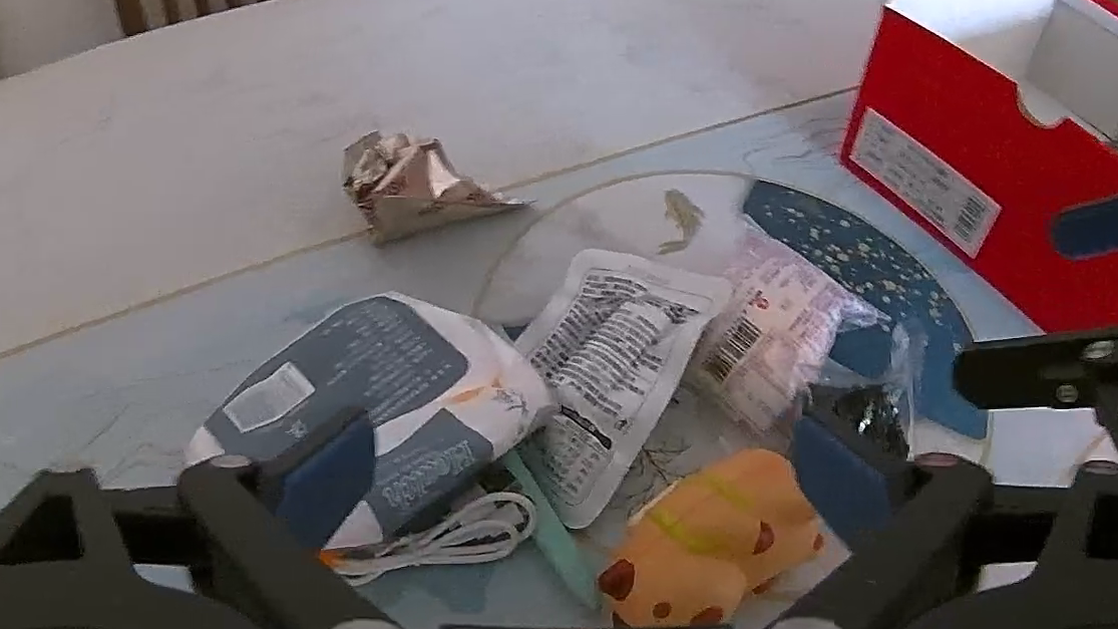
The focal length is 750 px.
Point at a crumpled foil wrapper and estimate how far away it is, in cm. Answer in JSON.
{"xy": [414, 183], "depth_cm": 32.7}
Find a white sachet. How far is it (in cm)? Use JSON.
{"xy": [615, 353], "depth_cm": 27.4}
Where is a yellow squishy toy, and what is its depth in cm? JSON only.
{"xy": [710, 554], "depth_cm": 20.9}
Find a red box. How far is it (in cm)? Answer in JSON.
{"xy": [986, 163], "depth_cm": 34.6}
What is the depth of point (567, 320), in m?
0.284
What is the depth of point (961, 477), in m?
0.088
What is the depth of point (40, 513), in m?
0.071
